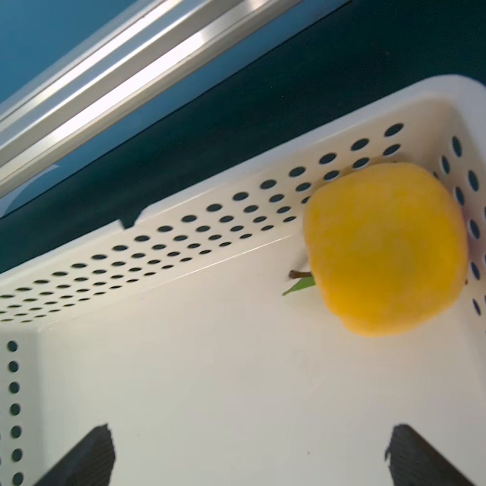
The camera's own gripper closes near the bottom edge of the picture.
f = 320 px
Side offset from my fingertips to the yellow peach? Right: 5.7 cm
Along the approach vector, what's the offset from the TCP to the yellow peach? 5.9 cm
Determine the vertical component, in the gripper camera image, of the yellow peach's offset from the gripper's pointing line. Up: 3.4 cm
